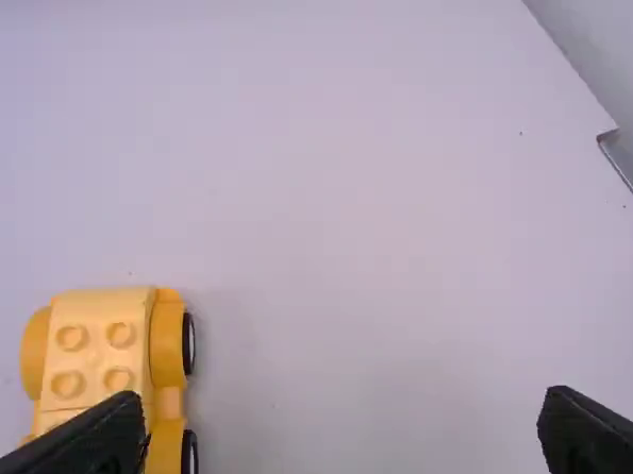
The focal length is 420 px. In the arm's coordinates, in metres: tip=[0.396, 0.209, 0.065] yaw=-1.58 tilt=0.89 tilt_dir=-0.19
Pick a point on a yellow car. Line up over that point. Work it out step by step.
Yellow car: pixel (100, 342)
Where the gripper would land: (295, 427)
Error right in the picture ~ -0.074 m
Error up in the picture ~ 0.026 m
Picture right, in the arm's axes = (cos(yaw), sin(yaw)) = (cos(-1.58), sin(-1.58)) = (-0.009, -1.000)
Picture up, in the arm's axes = (-sin(yaw), cos(yaw)) = (1.000, -0.009)
Move = error right * picture right + error up * picture up = -0.074 * (-0.009, -1.000) + 0.026 * (1.000, -0.009) = (0.027, 0.074) m
New position = tip + move = (0.396, 0.209) + (0.027, 0.074) = (0.423, 0.283) m
Length of the move = sqrt(0.027**2 + 0.074**2) = 0.079 m
Lined up already (within 0.02 m)? 0.079 >= 0.02, so no
